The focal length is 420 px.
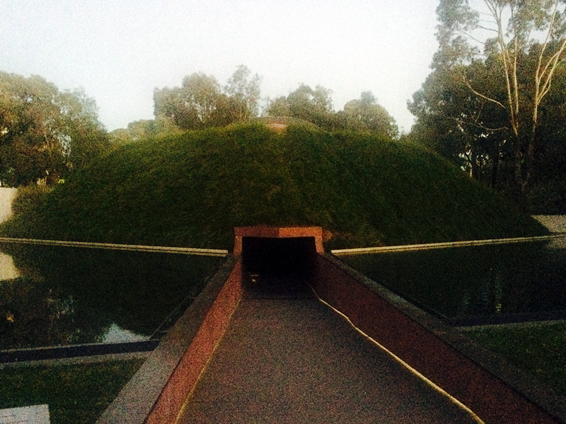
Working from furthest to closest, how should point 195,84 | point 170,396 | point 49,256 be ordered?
point 195,84 → point 49,256 → point 170,396

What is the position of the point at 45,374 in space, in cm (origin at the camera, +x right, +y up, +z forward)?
(-160, -110, 283)

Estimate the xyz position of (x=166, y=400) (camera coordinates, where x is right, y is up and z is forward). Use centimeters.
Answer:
(-57, -92, 205)

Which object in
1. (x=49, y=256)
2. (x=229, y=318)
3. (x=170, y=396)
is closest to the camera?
(x=170, y=396)

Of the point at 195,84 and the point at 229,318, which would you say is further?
the point at 195,84

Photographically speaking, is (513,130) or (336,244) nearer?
(336,244)

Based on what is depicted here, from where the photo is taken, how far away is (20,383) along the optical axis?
2.68 m

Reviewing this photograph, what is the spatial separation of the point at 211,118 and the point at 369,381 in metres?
30.5

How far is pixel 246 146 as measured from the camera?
13.6 m

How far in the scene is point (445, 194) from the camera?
1307cm

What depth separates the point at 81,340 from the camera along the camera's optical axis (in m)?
3.64

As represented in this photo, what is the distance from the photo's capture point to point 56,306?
4.94 meters

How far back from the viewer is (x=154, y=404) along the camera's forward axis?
1.82 m

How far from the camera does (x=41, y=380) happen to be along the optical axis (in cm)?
274

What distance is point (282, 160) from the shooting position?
12688 millimetres

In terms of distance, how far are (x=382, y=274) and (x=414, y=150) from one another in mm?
9469

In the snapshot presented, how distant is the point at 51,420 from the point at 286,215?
26.9ft

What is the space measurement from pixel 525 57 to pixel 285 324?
20.0 m

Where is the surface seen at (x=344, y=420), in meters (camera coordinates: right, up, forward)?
(0.35, -1.21, 2.46)

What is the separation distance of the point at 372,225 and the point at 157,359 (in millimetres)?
8938

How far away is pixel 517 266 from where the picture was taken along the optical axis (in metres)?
8.05

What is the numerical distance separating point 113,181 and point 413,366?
12204mm

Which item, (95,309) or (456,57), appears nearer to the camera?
(95,309)
